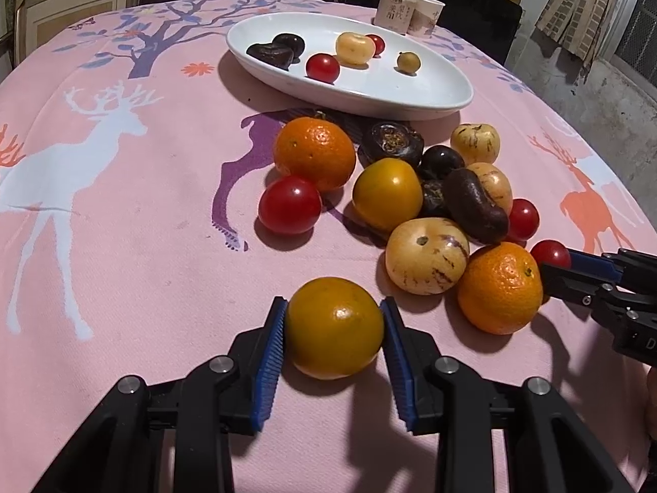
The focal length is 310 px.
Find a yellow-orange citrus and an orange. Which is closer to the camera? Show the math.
Yellow-orange citrus: pixel (334, 328), depth ≈ 9.6 cm
Orange: pixel (500, 289), depth ≈ 12.6 cm
Compare the depths: 9.6 < 12.6
Answer: yellow-orange citrus
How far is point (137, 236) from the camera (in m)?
0.134
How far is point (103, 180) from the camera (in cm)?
14.9
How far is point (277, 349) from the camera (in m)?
0.097
